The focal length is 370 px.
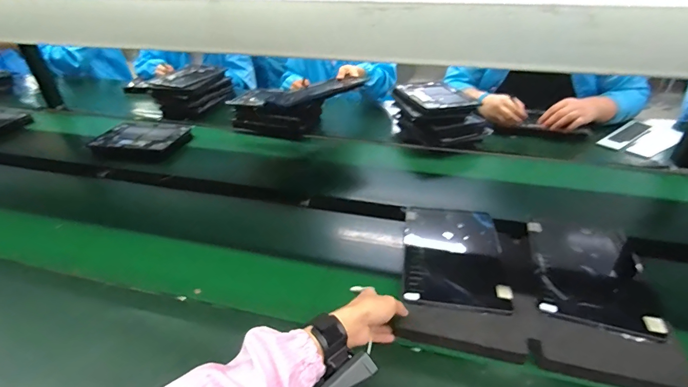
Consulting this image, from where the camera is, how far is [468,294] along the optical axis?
0.586m

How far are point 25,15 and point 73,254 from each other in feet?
1.676

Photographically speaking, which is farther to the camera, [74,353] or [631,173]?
[631,173]

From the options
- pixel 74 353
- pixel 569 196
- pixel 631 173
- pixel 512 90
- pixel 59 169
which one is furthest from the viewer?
pixel 512 90

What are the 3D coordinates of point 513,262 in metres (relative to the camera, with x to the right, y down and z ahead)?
(0.290, 0.117, 0.637)

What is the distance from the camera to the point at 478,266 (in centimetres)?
63.3

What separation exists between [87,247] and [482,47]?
31.84 inches

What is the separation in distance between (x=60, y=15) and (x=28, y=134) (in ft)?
3.704

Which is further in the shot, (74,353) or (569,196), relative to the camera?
(569,196)

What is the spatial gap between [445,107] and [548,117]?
314mm

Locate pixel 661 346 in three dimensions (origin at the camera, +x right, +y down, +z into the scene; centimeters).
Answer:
(43.4, 20.9, 51.0)

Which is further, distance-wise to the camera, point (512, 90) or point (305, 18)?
point (512, 90)

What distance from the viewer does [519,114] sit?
3.528 feet

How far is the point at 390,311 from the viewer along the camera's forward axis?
19.33 inches

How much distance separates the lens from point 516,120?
108.1cm

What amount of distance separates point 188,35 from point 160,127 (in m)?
0.932

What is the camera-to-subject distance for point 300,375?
397 mm

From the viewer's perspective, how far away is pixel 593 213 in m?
0.780

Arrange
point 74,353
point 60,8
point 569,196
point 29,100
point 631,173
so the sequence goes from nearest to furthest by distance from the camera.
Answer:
1. point 60,8
2. point 74,353
3. point 569,196
4. point 631,173
5. point 29,100

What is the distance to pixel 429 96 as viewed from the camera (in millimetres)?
1056

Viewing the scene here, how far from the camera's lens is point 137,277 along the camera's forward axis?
71.5 centimetres

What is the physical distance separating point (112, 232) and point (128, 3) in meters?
0.568

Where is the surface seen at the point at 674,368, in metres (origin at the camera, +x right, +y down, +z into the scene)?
(0.433, 0.229, 0.488)
